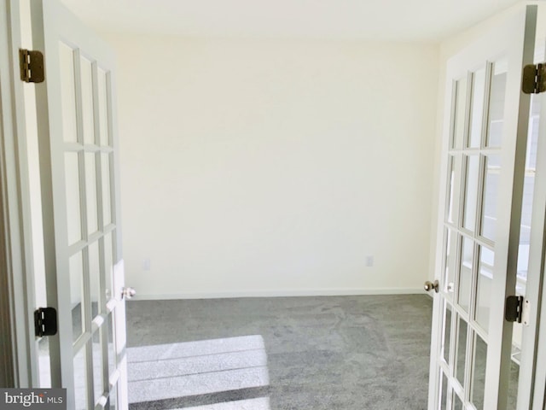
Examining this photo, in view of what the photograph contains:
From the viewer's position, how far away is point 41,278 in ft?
8.45

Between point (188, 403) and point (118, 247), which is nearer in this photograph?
point (118, 247)

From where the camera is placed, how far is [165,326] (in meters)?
3.45

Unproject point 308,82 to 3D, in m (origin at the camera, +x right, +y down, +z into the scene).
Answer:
(0.35, -1.22, 3.95)

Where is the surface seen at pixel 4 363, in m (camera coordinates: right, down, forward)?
(-0.70, 0.42, 1.04)

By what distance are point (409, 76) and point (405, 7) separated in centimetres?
112

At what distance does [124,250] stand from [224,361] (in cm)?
175

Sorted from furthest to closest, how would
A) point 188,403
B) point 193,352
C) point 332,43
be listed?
point 332,43 → point 193,352 → point 188,403

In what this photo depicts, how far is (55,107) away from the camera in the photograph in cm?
116

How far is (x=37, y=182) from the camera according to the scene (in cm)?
257

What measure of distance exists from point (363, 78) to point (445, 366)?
297 cm

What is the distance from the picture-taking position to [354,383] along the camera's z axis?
2590mm

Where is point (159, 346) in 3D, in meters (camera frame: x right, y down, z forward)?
(-0.89, 1.10, 3.09)

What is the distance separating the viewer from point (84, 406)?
153cm

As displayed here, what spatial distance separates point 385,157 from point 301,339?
2.05m

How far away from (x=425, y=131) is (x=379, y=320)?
6.52 feet

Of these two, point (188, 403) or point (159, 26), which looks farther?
point (159, 26)

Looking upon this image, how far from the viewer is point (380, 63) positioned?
157 inches

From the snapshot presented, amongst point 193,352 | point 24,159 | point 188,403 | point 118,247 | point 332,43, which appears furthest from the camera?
point 332,43

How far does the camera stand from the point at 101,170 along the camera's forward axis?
1.63 m

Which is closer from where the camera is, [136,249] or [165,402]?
[165,402]

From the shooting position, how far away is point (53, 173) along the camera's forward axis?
1.15 metres

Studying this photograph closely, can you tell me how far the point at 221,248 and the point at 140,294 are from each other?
0.96 m
